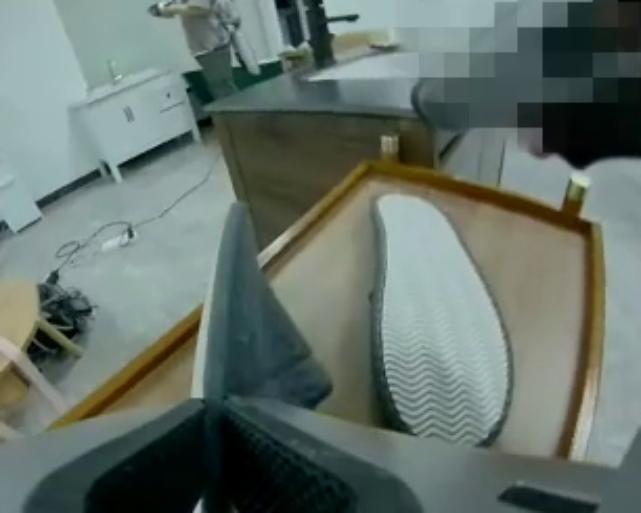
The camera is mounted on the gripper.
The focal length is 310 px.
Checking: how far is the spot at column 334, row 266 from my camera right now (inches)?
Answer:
The camera is 12.3 inches from the spot at column 334, row 266.
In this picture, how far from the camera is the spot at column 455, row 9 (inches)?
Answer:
I'd estimate 154.1 inches.
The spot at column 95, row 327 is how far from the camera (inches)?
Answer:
Depth: 41.8 inches.
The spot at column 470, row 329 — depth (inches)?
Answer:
9.4 inches, roughly.
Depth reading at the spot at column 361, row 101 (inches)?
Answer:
Somewhere near 17.4 inches.
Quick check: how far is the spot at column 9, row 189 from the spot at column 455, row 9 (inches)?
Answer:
It comes to 227.0 inches.
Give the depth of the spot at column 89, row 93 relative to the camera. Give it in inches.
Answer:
I'd estimate 81.6 inches.
